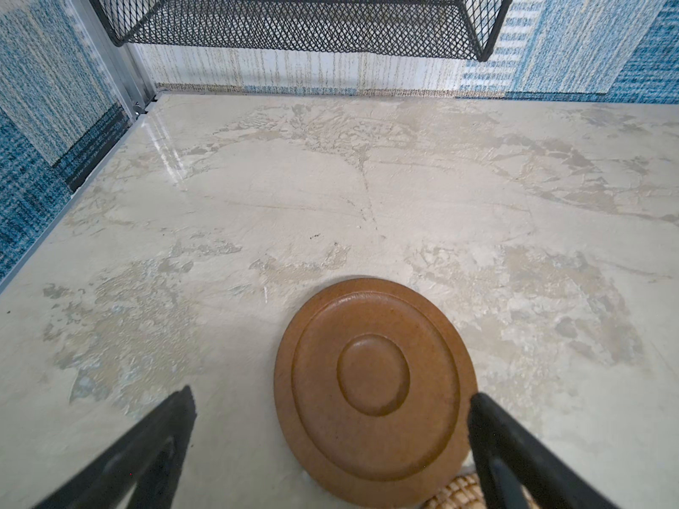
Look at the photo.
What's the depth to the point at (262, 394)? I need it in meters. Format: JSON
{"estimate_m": 0.16}
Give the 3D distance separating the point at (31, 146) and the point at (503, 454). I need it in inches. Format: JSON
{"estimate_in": 17}
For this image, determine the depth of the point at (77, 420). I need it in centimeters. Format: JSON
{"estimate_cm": 15}
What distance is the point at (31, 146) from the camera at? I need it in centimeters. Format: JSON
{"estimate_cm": 27}
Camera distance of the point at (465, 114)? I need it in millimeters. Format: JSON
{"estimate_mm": 334}
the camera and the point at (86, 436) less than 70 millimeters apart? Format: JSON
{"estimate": false}
